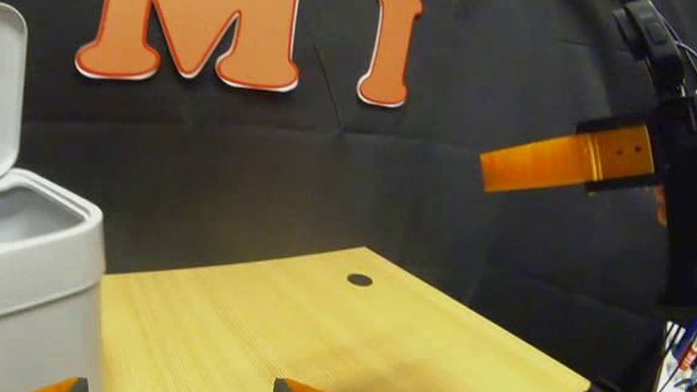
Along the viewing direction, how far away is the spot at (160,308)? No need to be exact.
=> 56 centimeters
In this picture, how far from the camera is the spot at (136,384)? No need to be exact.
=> 38 centimeters
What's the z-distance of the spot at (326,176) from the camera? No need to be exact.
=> 81 centimeters
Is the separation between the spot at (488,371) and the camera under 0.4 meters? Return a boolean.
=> false
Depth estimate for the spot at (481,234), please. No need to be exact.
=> 114 centimeters
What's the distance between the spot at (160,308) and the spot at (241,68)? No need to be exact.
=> 47 centimeters
